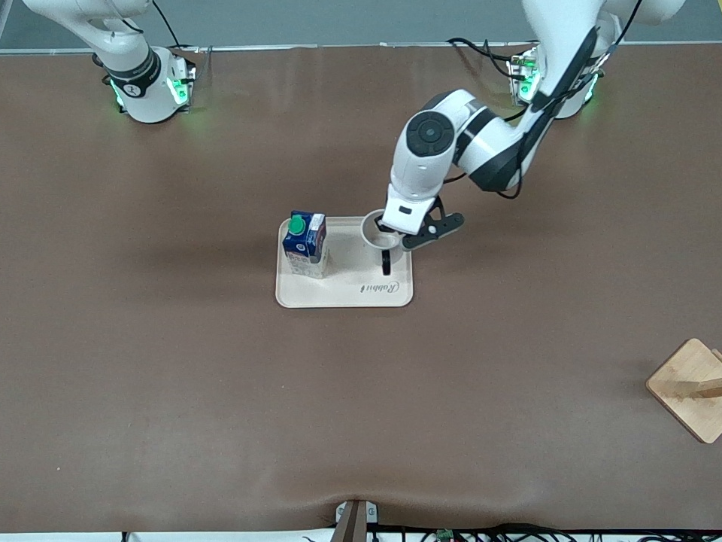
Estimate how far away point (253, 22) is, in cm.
243.8
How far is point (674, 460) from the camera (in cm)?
97.7
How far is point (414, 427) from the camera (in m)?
1.007
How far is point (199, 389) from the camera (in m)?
1.047
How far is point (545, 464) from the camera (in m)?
0.980
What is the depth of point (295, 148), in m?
1.249
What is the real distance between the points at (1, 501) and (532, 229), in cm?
125.5
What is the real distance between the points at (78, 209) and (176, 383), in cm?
50.6
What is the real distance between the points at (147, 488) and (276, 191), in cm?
70.0
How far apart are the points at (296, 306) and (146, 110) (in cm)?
63.7
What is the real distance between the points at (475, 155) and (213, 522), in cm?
82.6
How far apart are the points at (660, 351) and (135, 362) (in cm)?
112.4
